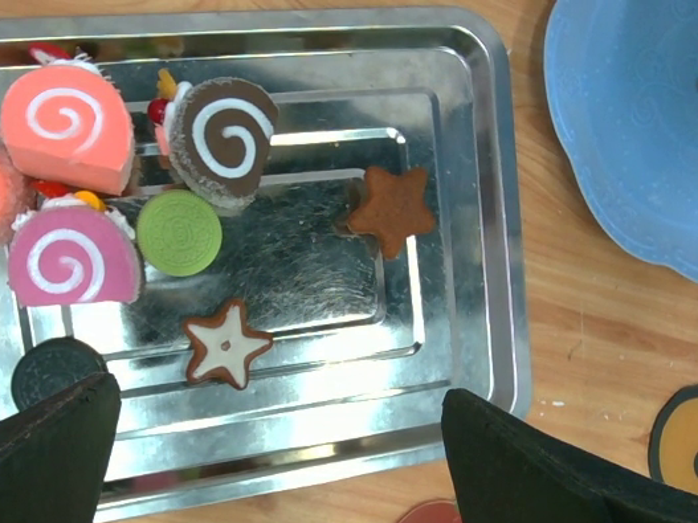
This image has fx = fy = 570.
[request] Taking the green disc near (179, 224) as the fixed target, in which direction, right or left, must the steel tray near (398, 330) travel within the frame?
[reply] left
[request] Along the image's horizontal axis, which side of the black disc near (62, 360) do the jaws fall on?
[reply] right
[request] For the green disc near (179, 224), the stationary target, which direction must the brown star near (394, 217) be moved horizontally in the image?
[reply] left
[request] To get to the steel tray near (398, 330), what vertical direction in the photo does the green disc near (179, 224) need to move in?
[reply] down
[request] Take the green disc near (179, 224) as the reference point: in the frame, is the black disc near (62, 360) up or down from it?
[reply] down
